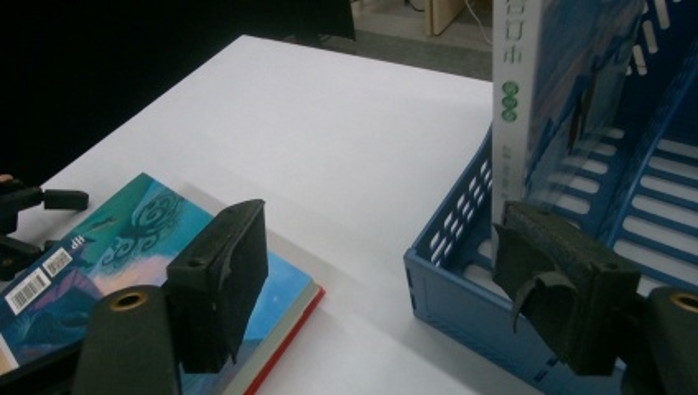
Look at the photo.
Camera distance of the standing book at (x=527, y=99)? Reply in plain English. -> The camera is separated from the standing book at (x=527, y=99) by 15.2 centimeters.
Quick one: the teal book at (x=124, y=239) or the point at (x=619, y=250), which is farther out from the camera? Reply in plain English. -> Looking at the point at (x=619, y=250) and the teal book at (x=124, y=239), the one further back is the teal book at (x=124, y=239).
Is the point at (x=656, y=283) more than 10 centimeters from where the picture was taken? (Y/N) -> Y.
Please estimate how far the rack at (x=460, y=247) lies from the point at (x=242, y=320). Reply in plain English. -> Straight-line distance, the rack at (x=460, y=247) to the point at (x=242, y=320): 23.1 centimeters.
